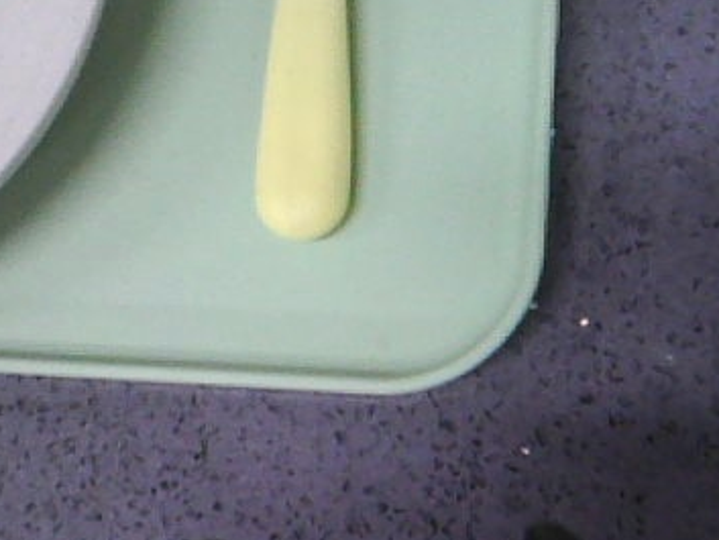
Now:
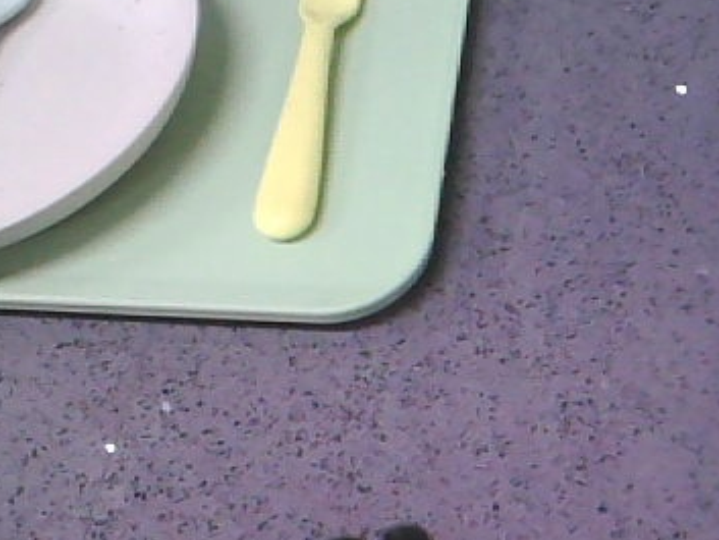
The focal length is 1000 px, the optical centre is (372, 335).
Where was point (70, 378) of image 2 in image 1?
[23, 463]
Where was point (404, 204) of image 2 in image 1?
[486, 166]
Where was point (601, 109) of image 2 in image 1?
out of view
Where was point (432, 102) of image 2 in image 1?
out of view
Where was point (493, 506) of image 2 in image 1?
out of view
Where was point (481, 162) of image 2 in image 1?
[599, 78]
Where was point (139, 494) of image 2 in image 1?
out of view
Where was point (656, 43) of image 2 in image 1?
out of view
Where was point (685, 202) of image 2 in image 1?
out of view
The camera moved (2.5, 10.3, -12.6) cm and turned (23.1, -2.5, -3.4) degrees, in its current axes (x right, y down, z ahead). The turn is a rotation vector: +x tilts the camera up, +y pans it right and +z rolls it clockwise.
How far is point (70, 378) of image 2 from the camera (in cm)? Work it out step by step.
Match in image 1: (23, 463)
Lens distortion: small
Without the rotation = (23, 463) rotated by (-23.1, 2.5, 3.4) degrees = (5, 891)
Parallax in y = 891 − 378 = 513 px
Pixels from centre = 891 − 335 = 556 px
Depth = (focal length × move down − pixels from centre × move ahead) / parallax = (1000 × 10.3 − 556 × (-12.6)) / 513 = (10300 − (-7005.6)) / 513 = 17305.6 / 513 = 33.7 cm
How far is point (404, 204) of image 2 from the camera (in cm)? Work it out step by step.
Match in image 1: (486, 166)
Lens distortion: small
Without the rotation = (486, 166) rotated by (-23.1, 2.5, 3.4) degrees = (531, 584)
Parallax in y = 584 − 204 = 380 px
Pixels from centre = 584 − 335 = 249 px
Depth = (focal length × move down − pixels from centre × move ahead) / parallax = (1000 × 10.3 − 249 × (-12.6)) / 380 = (10300 − (-3137.4)) / 380 = 13437.4 / 380 = 35.4 cm
